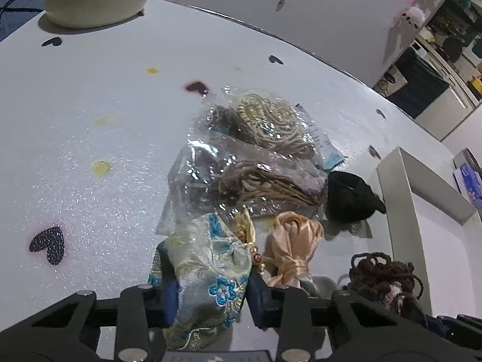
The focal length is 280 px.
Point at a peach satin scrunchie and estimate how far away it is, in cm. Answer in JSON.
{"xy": [296, 233], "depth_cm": 21.4}
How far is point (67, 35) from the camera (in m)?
0.29
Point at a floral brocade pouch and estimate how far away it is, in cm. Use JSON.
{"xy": [209, 262], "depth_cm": 12.1}
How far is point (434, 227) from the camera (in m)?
0.35
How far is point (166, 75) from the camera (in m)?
0.30
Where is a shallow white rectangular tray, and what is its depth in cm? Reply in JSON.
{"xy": [435, 228], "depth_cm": 35.4}
